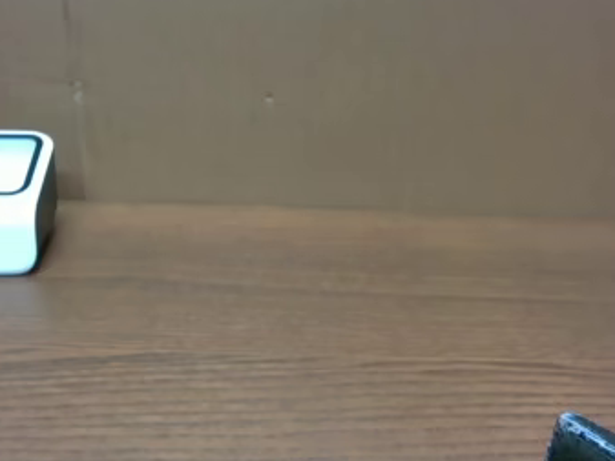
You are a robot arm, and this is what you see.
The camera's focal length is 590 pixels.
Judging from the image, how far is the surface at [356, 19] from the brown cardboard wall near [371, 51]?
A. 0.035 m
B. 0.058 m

A. 0.035 m

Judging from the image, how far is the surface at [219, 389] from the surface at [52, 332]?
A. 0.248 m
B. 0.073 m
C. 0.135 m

C. 0.135 m

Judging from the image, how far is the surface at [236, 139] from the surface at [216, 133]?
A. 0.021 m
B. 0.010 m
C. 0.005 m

A. 0.021 m

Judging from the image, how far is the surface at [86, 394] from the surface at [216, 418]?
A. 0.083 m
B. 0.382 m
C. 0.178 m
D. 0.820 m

A. 0.083 m

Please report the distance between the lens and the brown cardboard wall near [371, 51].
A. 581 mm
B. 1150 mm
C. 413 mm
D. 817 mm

A. 581 mm

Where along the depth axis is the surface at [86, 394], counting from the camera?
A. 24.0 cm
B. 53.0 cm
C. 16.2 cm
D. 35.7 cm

D. 35.7 cm

